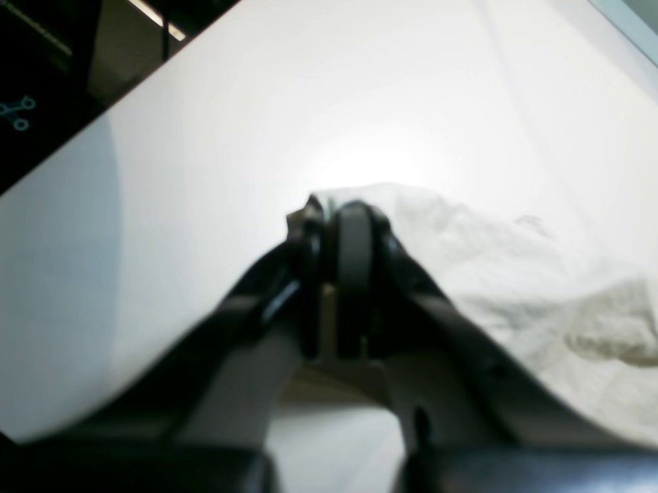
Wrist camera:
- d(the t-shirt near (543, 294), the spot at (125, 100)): 38 cm
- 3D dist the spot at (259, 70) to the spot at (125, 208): 17 cm
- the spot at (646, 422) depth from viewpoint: 33 cm
